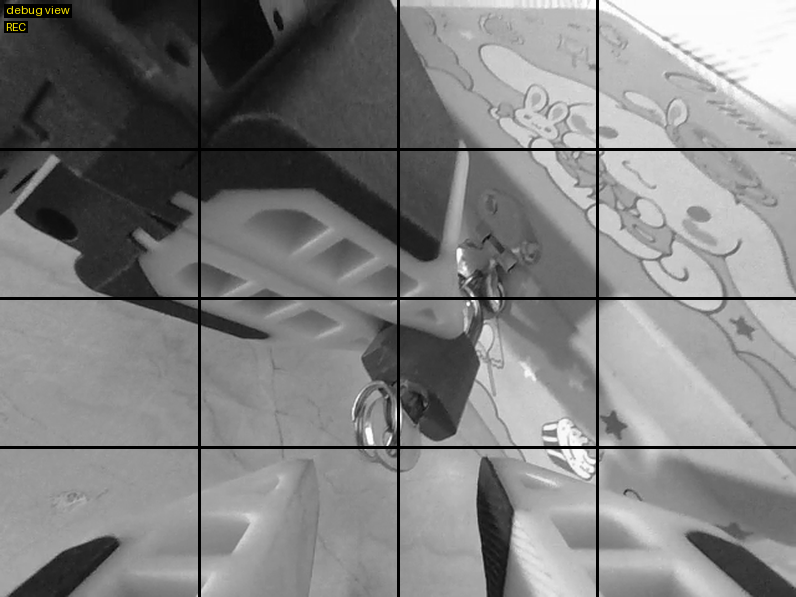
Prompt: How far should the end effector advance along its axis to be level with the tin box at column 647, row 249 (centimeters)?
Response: That'd be 3.8 cm.

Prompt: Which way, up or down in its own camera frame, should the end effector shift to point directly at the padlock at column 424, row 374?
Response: Move the hand up.

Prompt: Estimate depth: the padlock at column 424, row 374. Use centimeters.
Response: Around 9.4 cm.

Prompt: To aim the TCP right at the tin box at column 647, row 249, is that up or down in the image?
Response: Direction: up.

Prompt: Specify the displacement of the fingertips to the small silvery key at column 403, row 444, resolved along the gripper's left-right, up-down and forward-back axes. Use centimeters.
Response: Head 0.1 cm to the right, 0.8 cm up and 0.2 cm forward.

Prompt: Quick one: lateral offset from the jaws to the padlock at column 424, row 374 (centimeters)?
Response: For the padlock at column 424, row 374: 0.5 cm to the right.

